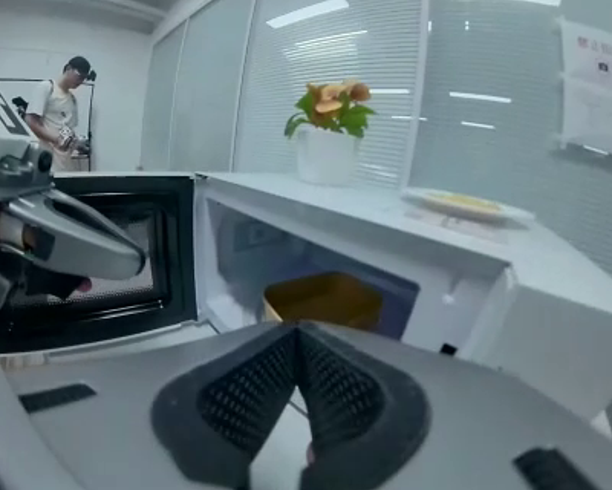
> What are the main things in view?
A microwave with its door open, a yellowish-brown container, a white pot with orange flowers, a plate, robot grippers and a person in the background.
> Which is the far one, the point at (325, 66) or the point at (147, 221)? Tell me briefly.
The point at (325, 66), I'd say.
> Distance from camera: which is greater, the point at (150, 299) or the container near (323, 300)? Tell me briefly.
The more distant is the container near (323, 300).
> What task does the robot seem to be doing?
It seems to be using a microwave, either putting a container in or taking it out.
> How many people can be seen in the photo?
One
